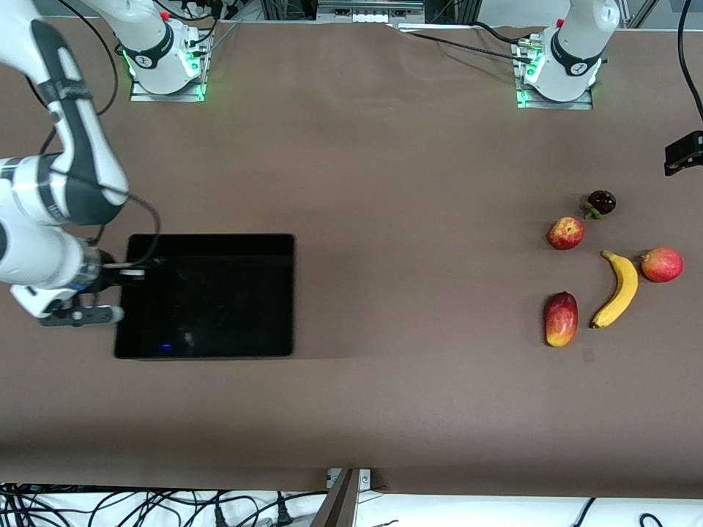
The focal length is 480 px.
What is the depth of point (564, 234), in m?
1.073
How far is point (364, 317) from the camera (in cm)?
107.2
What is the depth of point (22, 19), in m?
0.577
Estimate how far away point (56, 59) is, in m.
0.595
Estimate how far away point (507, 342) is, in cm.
105.1
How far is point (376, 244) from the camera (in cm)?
112.8
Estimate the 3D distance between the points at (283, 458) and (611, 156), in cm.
106.2
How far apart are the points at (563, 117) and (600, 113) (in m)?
0.099
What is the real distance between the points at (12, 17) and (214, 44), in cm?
80.0
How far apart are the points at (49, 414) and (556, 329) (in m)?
1.084
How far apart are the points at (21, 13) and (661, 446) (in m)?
1.306
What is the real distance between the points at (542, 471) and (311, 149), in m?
0.899
